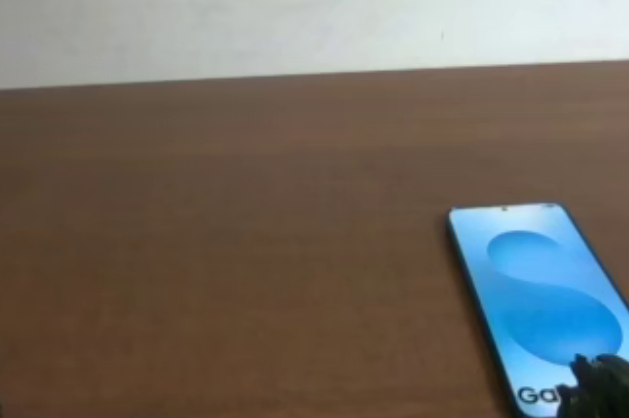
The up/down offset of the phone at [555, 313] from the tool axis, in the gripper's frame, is 140 mm down.
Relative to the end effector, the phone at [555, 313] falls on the right.
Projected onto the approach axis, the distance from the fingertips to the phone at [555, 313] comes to 185 mm.
